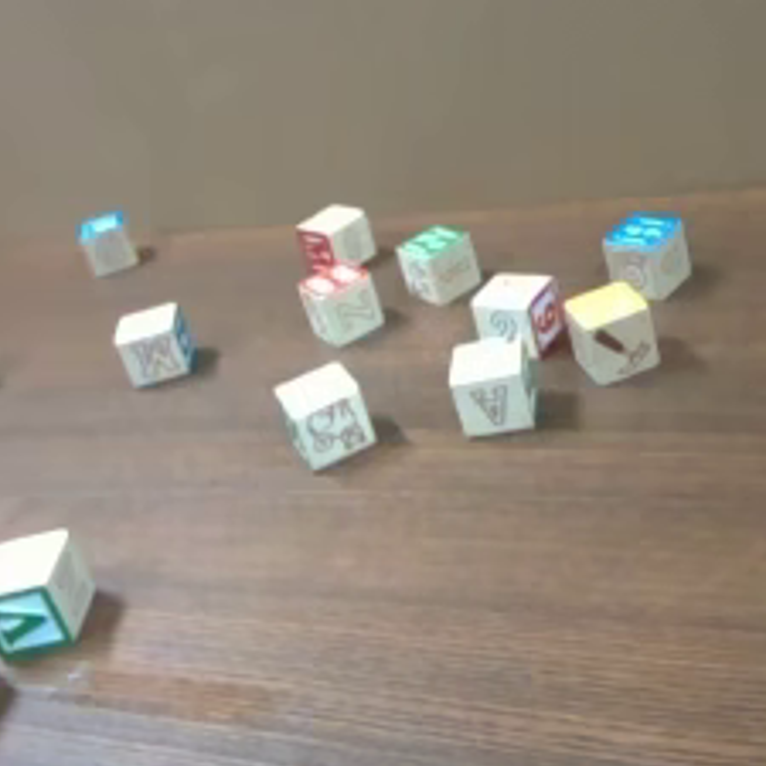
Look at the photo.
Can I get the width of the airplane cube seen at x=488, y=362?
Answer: about 3.5 centimetres
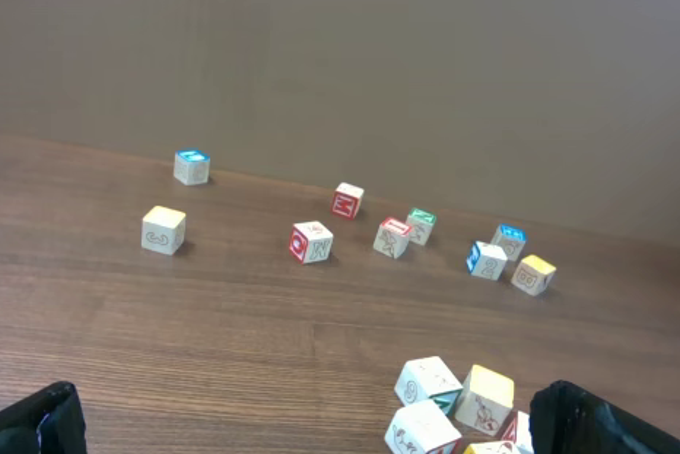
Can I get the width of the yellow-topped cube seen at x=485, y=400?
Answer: about 3.2 centimetres
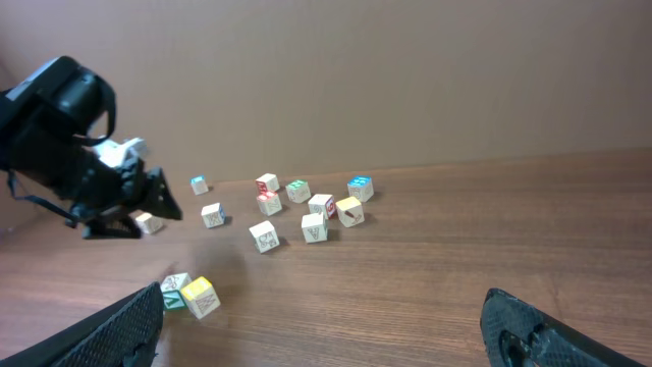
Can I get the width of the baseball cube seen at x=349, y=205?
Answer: about 3.6 centimetres
